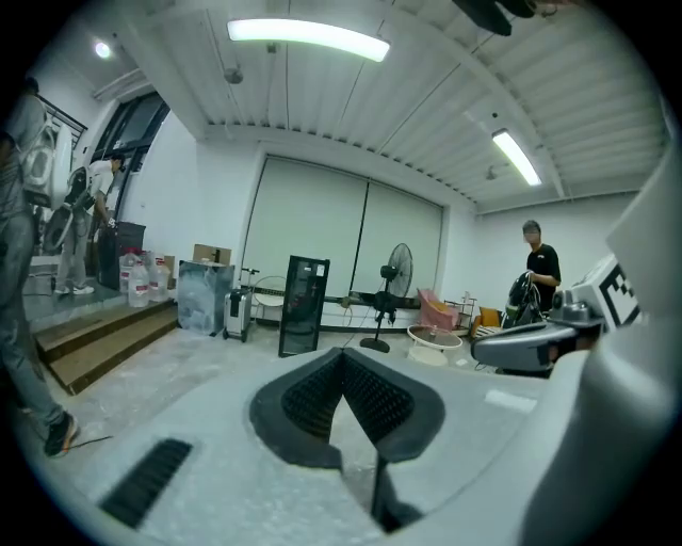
Which sits further from the lens, the point at (405, 342) or the point at (427, 213)?
Between the point at (427, 213) and the point at (405, 342), the object deeper in the scene is the point at (427, 213).
please estimate depth for the point at (262, 202)
The estimated depth of the point at (262, 202) from the camera is 7.5 feet.
Which has the larger depth value, the point at (357, 121) or the point at (393, 175)?
Depth comparison of the point at (357, 121) and the point at (393, 175): the farther is the point at (393, 175).
Please give distance of the point at (405, 342) from the point at (467, 255).
The Euclidean distance from the point at (405, 342) to the point at (467, 255) measures 7.9 feet.
Does the camera see the point at (467, 255) from a shorter distance than the point at (297, 148)? True or false?
false
